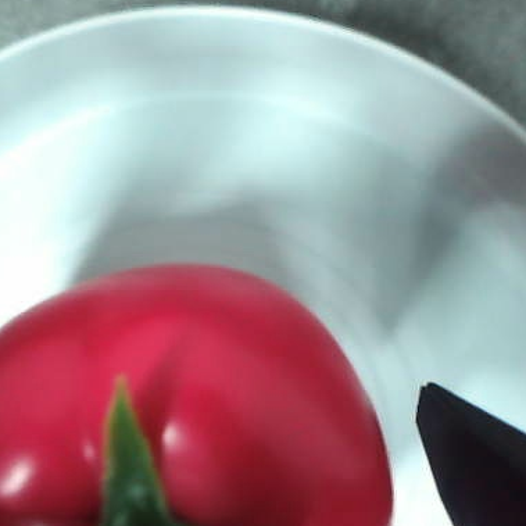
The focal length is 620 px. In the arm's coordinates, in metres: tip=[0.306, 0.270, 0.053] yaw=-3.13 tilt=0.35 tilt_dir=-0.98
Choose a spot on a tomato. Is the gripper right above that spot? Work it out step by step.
Tomato: pixel (161, 411)
Where the gripper would land: (192, 405)
Offset right in the picture ≈ 0.004 m
Offset up in the picture ≈ 0.014 m
Picture right, in the arm's axes = (cos(yaw), sin(yaw)) = (cos(-3.13), sin(-3.13)) = (-1.000, -0.012)
Picture up, in the arm's axes = (-sin(yaw), cos(yaw)) = (0.012, -1.000)
Move = offset right × picture right + offset up × picture up = 0.004 × (-1.000, -0.012) + 0.014 × (0.012, -1.000) = (-0.004, -0.014) m
Target = tip + move = (0.306, 0.270) + (-0.004, -0.014) = (0.302, 0.256) m
Distance to move = √((-0.004)² + (-0.014)²) = 0.015 m
Lined up (within 0.02 m)? 0.015 < 0.02, so yes
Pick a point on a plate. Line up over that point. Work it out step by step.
Plate: pixel (150, 104)
Where the gripper would land: (192, 405)
Offset right in the picture ≈ -0.012 m
Offset up in the picture ≈ 0.060 m
Picture right, in the arm's axes = (cos(yaw), sin(yaw)) = (cos(-3.13), sin(-3.13)) = (-1.000, -0.012)
Picture up, in the arm's axes = (-sin(yaw), cos(yaw)) = (0.012, -1.000)
Move = offset right × picture right + offset up × picture up = -0.012 × (-1.000, -0.012) + 0.060 × (0.012, -1.000) = (0.013, -0.060) m
Target = tip + move = (0.306, 0.270) + (0.013, -0.060) = (0.319, 0.210) m
Distance to move = √(0.013² + (-0.060)²) = 0.061 m
Lined up to begin with (within 0.02 m)? 0.061 ≥ 0.02, so no
